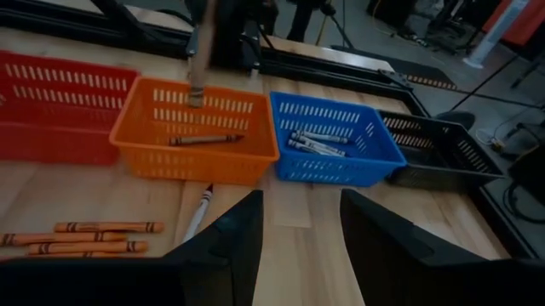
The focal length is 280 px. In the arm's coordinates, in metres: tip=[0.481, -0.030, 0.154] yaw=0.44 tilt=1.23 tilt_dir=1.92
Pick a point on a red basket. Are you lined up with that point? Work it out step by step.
Red basket: at (60, 107)
Going straight down, the gripper lands: below the image
Offset right in the image ≈ -0.234 m
Offset up in the image ≈ 0.206 m
Image right, in the arm's axes = (cos(yaw), sin(yaw)) = (cos(0.44), sin(0.44)) = (0.905, 0.426)
Image up, in the arm's axes = (-sin(yaw), cos(yaw)) = (-0.426, 0.905)
Move = offset right * image right + offset up * image up = -0.234 * (0.905, 0.426) + 0.206 * (-0.426, 0.905) = (-0.300, 0.087) m
Goal = tip + move = (0.481, -0.030) + (-0.300, 0.087) = (0.181, 0.057) m
Length of the move = sqrt((-0.300)^2 + 0.087^2) = 0.312 m
Lined up (within 0.02 m)? 0.312 >= 0.02, so no
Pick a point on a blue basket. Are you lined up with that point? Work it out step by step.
Blue basket: at (336, 135)
Going straight down, the gripper lands: below the image
Offset right in the image ≈ 0.116 m
Offset up in the image ≈ 0.254 m
Image right, in the arm's axes = (cos(yaw), sin(yaw)) = (cos(0.44), sin(0.44)) = (0.905, 0.426)
Image up, in the arm's axes = (-sin(yaw), cos(yaw)) = (-0.426, 0.905)
Move = offset right * image right + offset up * image up = 0.116 * (0.905, 0.426) + 0.254 * (-0.426, 0.905) = (-0.003, 0.279) m
Goal = tip + move = (0.481, -0.030) + (-0.003, 0.279) = (0.478, 0.249) m
Length of the move = sqrt((-0.003)^2 + 0.279^2) = 0.279 m
Lined up (within 0.02 m)? 0.279 >= 0.02, so no
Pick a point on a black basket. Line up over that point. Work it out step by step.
Black basket: at (432, 152)
Going straight down, the gripper lands: below the image
Offset right in the image ≈ 0.285 m
Offset up in the image ≈ 0.267 m
Image right, in the arm's axes = (cos(yaw), sin(yaw)) = (cos(0.44), sin(0.44)) = (0.905, 0.426)
Image up, in the arm's axes = (-sin(yaw), cos(yaw)) = (-0.426, 0.905)
Move = offset right * image right + offset up * image up = 0.285 * (0.905, 0.426) + 0.267 * (-0.426, 0.905) = (0.144, 0.363) m
Goal = tip + move = (0.481, -0.030) + (0.144, 0.363) = (0.625, 0.333) m
Length of the move = sqrt(0.144^2 + 0.363^2) = 0.391 m
Lined up to begin with (within 0.02 m)? 0.391 >= 0.02, so no
